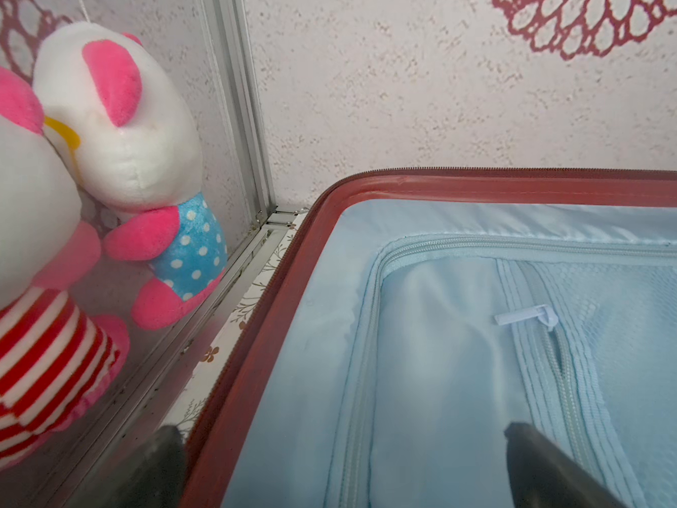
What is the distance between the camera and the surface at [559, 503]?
2.9 in
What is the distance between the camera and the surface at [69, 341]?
7.0 in
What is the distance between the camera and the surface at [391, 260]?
7.4 in
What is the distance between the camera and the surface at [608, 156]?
14.3 in
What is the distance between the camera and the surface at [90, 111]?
7.6 in
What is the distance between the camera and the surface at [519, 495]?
3.5 in
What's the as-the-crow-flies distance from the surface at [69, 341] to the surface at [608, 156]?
19.5 in
